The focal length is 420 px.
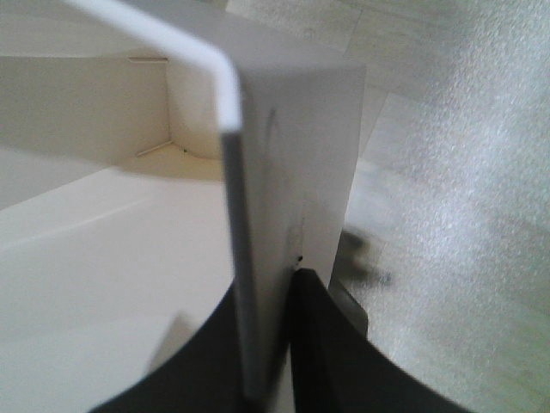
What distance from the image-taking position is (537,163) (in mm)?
702

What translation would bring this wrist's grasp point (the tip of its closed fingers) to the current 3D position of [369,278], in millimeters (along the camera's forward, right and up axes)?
(671, 168, -129)

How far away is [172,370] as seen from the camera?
0.070m

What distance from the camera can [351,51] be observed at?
2.169 ft

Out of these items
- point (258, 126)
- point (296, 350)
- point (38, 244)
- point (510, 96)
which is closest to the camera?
point (258, 126)

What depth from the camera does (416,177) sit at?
75.2 cm

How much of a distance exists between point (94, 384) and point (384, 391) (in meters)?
0.205

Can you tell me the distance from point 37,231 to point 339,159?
0.276 meters

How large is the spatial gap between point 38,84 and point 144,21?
0.313 metres

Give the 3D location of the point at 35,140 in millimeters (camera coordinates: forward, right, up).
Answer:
(370, -209, 44)

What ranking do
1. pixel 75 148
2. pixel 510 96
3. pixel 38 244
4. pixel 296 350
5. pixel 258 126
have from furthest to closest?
pixel 510 96, pixel 75 148, pixel 38 244, pixel 296 350, pixel 258 126

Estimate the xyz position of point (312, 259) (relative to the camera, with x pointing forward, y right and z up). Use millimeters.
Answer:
(164, 13, -26)

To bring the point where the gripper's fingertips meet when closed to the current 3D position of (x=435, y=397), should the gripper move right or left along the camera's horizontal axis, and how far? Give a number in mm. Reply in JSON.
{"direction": "right", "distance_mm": 23}

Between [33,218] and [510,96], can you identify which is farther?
[510,96]

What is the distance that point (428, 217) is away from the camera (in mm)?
745

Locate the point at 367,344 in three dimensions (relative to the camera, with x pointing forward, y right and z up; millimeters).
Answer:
(80, 17, -28)

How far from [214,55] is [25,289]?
26.8 cm

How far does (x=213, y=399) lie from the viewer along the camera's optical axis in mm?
61

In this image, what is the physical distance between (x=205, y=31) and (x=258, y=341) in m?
0.071

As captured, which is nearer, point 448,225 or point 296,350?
point 296,350

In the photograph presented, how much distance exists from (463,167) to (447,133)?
0.210 feet

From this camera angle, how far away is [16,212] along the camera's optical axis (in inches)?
15.13

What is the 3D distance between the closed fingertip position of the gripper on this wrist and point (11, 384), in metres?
0.179

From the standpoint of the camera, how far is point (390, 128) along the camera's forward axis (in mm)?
773

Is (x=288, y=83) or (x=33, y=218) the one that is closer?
(x=288, y=83)

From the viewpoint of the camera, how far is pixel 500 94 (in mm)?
719

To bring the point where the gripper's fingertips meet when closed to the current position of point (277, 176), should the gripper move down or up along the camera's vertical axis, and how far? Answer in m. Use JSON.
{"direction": "up", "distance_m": 0.033}
